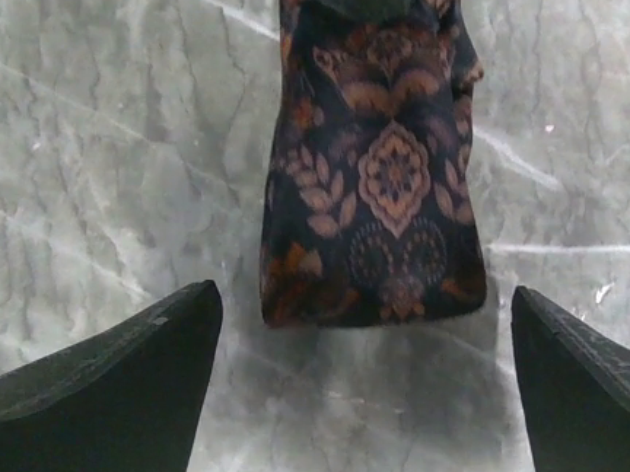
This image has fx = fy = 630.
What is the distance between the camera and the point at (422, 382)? 16.4 cm
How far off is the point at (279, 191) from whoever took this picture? 13.5 cm
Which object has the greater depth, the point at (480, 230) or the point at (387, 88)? the point at (480, 230)
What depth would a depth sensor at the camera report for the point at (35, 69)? 17.4 cm
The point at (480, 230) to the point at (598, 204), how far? 3.2 cm
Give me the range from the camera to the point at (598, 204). 15.9 cm
